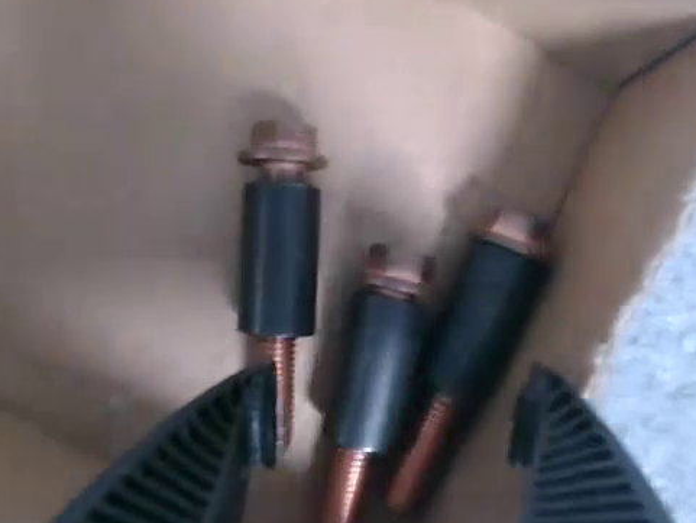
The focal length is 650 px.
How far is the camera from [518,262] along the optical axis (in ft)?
0.490

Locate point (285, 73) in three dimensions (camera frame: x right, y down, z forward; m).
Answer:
(-0.016, -0.047, 0.163)

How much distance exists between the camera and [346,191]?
16.3 centimetres

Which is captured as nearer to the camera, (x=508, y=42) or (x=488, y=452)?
(x=488, y=452)

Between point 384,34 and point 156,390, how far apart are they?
4.12 inches

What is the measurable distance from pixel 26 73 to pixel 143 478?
11.2 centimetres

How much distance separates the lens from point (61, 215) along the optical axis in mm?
156

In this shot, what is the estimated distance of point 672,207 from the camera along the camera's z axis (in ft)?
0.385

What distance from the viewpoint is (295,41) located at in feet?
0.536

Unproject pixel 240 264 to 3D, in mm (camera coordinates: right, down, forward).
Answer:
(-25, 1, 150)

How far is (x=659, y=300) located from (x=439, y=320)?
60 millimetres

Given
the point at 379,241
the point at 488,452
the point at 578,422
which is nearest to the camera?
the point at 578,422

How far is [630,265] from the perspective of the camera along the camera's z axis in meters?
0.122

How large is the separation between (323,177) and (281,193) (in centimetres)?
2.1

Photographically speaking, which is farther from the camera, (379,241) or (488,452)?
(379,241)

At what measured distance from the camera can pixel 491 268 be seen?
0.150 meters

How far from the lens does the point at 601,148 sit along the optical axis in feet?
0.528

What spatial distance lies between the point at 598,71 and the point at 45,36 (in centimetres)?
13.7

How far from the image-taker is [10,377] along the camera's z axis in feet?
0.499

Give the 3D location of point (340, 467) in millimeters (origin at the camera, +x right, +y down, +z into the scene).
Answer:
(-2, 47, 151)

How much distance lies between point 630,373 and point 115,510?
0.133 metres

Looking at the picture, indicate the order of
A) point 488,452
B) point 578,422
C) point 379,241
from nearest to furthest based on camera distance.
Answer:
point 578,422 < point 488,452 < point 379,241

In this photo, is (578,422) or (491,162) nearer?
(578,422)
